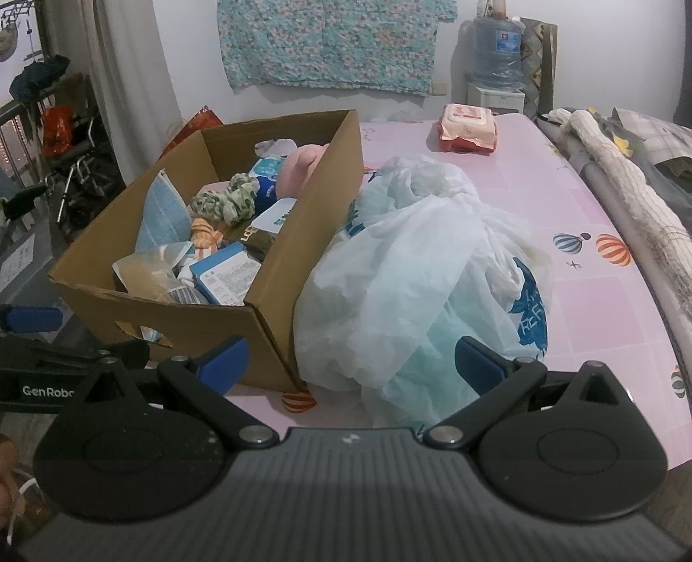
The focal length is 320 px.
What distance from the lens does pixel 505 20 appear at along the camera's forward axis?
1088 millimetres

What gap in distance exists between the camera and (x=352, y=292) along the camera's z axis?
0.662 feet

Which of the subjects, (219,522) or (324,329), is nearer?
(219,522)

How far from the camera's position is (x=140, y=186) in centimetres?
38.0

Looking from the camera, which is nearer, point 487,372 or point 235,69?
point 487,372

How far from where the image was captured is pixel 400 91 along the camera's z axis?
1.602m

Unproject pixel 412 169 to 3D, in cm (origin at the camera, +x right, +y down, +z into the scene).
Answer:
(5.6, -8.8, 28.3)

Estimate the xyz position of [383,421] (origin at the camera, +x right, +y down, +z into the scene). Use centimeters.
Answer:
(2.4, 11.5, 22.4)

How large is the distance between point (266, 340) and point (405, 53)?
69.10 inches

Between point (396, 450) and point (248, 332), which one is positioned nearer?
point (396, 450)

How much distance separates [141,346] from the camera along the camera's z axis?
6.35 inches

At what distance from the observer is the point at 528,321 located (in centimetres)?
22.4

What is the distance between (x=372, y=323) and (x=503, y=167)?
0.458 meters

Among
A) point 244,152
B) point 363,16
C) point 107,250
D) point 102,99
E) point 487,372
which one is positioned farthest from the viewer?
point 363,16

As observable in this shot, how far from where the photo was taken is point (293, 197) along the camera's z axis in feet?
1.269

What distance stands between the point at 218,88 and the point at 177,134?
476mm

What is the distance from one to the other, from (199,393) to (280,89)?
195.8 cm

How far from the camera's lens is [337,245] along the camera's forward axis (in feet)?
0.852

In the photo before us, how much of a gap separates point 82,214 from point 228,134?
69.09 inches

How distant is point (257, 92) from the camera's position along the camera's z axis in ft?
5.530

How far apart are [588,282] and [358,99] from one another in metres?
1.699

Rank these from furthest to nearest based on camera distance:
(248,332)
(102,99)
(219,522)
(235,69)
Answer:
(235,69), (102,99), (248,332), (219,522)

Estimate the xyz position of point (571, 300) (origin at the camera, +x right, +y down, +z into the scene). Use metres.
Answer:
(0.246, 0.037, 0.302)
